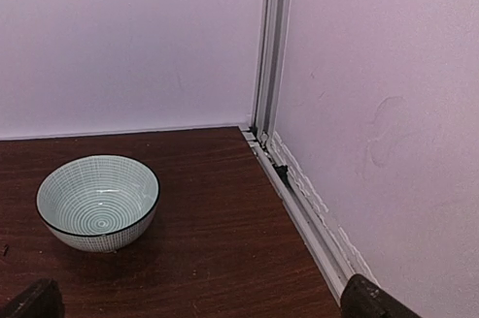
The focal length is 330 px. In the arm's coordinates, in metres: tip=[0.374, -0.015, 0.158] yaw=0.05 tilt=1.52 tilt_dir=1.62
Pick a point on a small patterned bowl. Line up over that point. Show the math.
Small patterned bowl: pixel (96, 202)
Spot straight below the gripper: below the image
Gap right in the image ~ -0.098 m
Gap up in the image ~ 0.182 m
Image right, in the arm's axes = (cos(yaw), sin(yaw)) = (cos(0.05), sin(0.05)) = (0.999, 0.050)
Image up, in the arm's axes = (-sin(yaw), cos(yaw)) = (-0.050, 0.999)
Move = gap right * image right + gap up * image up = -0.098 * (0.999, 0.050) + 0.182 * (-0.050, 0.999) = (-0.107, 0.177) m
New position = tip + move = (0.374, -0.015) + (-0.107, 0.177) = (0.267, 0.162) m
Length of the move = sqrt((-0.107)**2 + 0.177**2) = 0.207 m
Lined up to begin with (within 0.02 m)? 0.207 >= 0.02, so no
